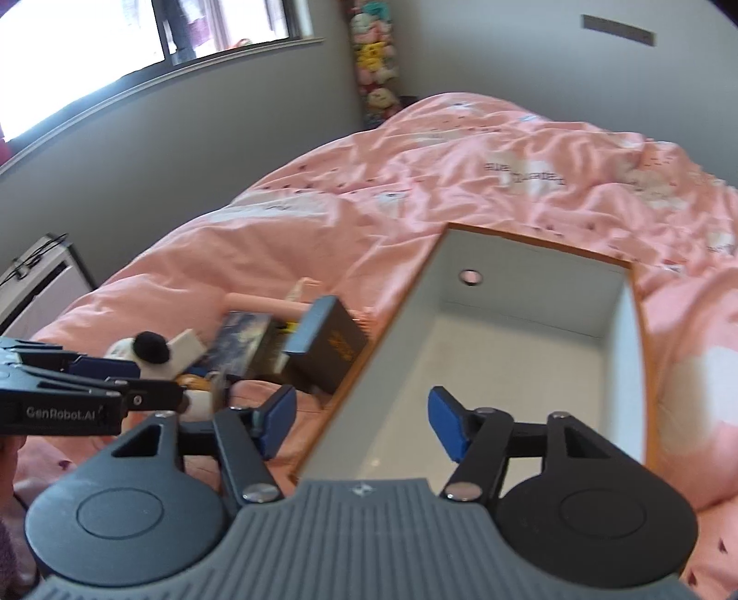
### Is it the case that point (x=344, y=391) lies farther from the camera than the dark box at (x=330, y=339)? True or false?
False

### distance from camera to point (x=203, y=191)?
Depth: 141 cm.

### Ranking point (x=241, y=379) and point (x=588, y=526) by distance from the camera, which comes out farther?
The farther one is point (x=241, y=379).

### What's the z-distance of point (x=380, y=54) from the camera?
Its depth is about 170 cm.

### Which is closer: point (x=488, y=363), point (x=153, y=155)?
It looks like point (x=488, y=363) is nearer.

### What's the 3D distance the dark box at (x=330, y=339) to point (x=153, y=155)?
Around 134 cm, point to point.

